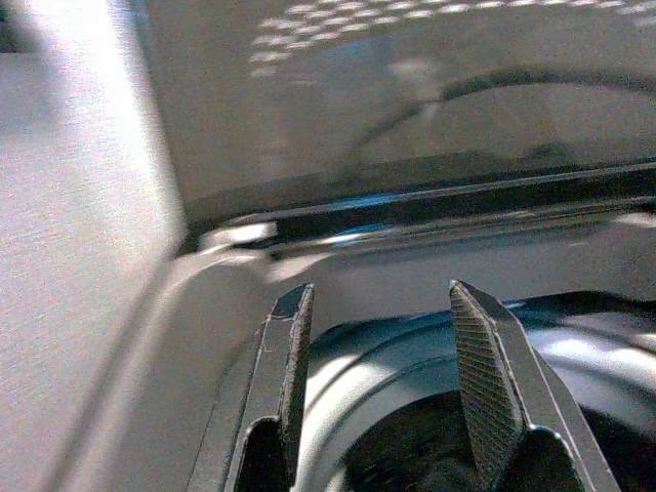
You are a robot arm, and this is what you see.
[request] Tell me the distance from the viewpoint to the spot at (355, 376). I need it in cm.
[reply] 38 cm.
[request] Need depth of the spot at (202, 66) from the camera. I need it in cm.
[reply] 26 cm.
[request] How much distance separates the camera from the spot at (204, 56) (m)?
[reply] 0.26 m.
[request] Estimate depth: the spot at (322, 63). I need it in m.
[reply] 0.27 m.
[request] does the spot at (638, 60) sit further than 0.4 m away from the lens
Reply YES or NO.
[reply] NO.
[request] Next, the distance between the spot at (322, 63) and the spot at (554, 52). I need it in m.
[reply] 0.16 m.
